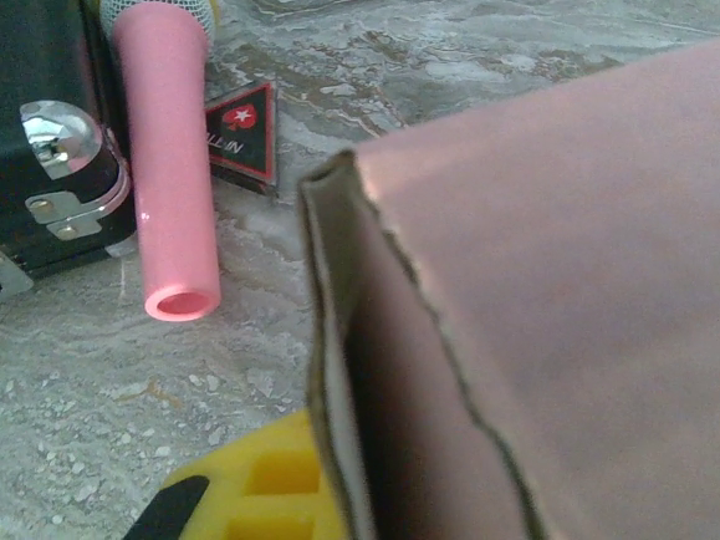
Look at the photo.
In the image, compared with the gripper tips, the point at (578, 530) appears lower.
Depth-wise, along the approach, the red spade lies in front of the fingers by 0.147 m.
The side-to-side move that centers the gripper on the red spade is 0.054 m left.
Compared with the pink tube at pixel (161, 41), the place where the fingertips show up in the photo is lower.
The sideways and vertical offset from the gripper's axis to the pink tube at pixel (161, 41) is 0.081 m left and 0.061 m up.
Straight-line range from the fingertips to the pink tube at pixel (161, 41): 0.170 m.
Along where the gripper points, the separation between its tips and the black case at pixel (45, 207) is 0.062 m.
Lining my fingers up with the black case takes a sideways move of 0.094 m left.
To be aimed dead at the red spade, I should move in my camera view up.
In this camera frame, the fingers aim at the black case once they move up.
